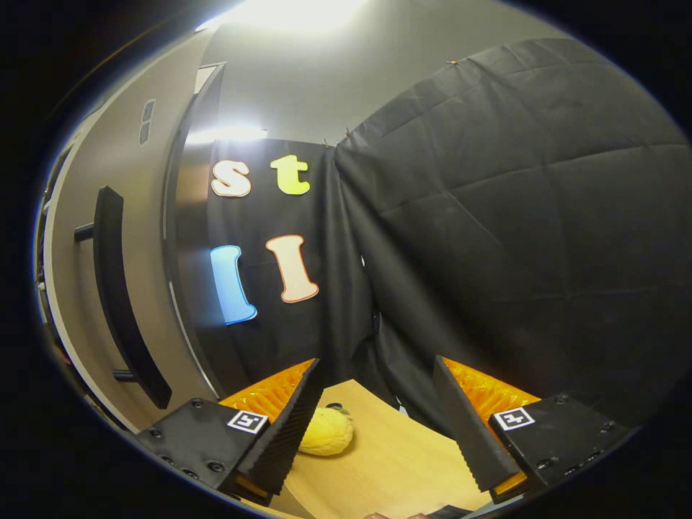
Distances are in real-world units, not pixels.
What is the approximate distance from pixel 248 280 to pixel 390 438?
0.725 metres

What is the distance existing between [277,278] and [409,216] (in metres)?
0.536

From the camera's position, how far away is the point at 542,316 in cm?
37.6

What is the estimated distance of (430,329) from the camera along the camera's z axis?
0.696 metres

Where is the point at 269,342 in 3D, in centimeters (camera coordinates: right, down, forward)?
(-28.2, 33.1, 74.8)

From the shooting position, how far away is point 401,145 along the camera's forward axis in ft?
2.312

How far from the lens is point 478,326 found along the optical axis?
544mm

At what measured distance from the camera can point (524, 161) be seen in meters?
0.366

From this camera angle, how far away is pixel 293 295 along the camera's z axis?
853 millimetres

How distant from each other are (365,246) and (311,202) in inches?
13.94

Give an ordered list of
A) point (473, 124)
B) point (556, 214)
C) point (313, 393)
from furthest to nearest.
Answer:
point (473, 124) > point (556, 214) > point (313, 393)

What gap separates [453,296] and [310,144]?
3.703 feet

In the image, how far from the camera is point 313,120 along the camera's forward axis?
1.518 m

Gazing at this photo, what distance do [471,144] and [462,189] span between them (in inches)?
6.05

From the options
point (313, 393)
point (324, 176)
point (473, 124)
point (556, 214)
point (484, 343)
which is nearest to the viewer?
point (313, 393)

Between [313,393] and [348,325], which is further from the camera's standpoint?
[348,325]

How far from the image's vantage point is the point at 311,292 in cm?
90.0

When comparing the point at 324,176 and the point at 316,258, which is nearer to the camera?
the point at 316,258

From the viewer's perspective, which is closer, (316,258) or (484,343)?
(484,343)

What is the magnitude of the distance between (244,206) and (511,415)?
38.24 inches

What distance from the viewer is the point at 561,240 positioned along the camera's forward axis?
0.327m

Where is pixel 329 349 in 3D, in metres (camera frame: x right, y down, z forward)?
(-0.075, 0.417, 0.871)

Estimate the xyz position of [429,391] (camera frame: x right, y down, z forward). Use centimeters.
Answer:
(30.9, 58.9, 71.8)
